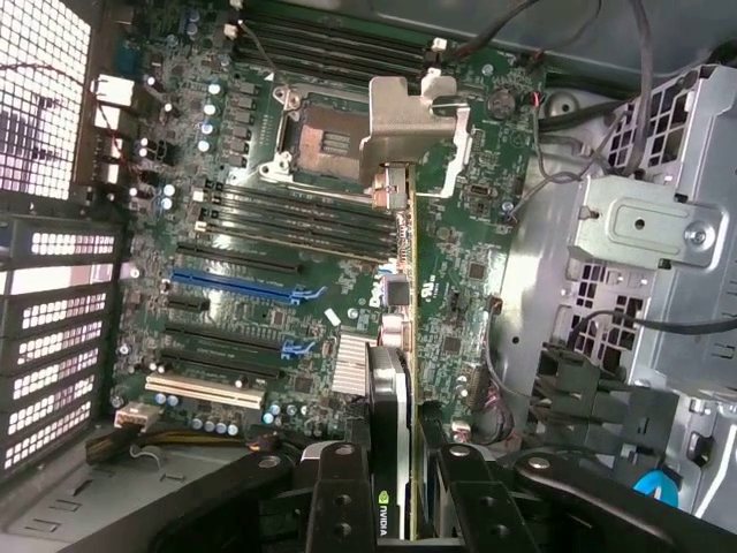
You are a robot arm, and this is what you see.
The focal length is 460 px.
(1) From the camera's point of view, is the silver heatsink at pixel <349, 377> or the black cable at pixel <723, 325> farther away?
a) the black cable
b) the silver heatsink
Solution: b
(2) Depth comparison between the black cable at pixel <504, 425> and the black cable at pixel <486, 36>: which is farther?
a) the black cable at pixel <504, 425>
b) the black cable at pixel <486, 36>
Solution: a
